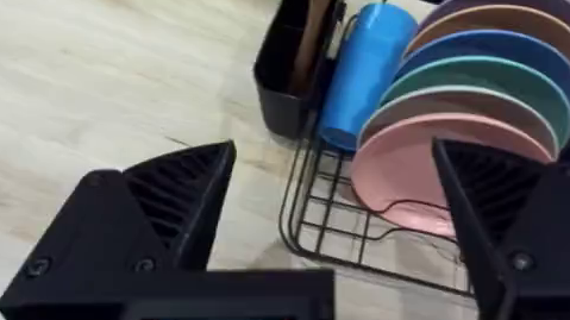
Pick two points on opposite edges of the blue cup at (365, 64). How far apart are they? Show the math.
Physical span ≈ 16.3 cm
Opposite edges: (327, 142), (395, 5)
Apparent span = √((395 − 327)² + (142 − 5)²) = 153 px
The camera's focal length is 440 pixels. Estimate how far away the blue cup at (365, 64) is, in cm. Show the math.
Depth = focal length × physical span ÷ apparent span = 440 × 16.3 ÷ 153 = 46.9 cm
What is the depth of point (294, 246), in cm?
42.6
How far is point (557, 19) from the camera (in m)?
0.390
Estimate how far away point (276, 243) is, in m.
0.432
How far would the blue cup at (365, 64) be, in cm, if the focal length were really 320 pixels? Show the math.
Depth = focal length × physical span ÷ apparent span = 320 × 16.3 ÷ 153 = 34.1 cm
